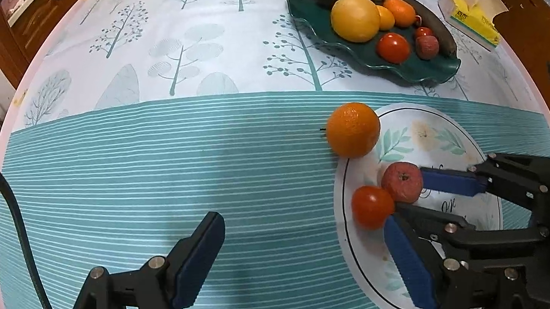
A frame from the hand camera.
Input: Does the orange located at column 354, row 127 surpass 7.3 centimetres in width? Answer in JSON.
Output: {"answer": false}
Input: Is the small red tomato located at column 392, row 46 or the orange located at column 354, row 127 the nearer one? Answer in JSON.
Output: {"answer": "orange"}
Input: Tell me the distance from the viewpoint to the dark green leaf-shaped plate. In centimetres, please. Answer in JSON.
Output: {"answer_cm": 23.1}
